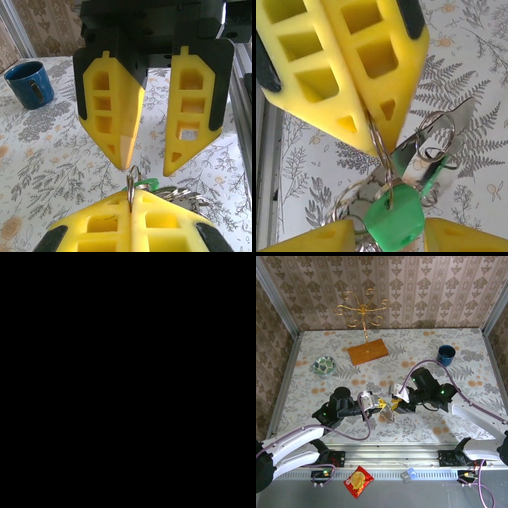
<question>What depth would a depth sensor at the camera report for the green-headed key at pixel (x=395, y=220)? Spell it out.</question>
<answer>Ten centimetres.</answer>
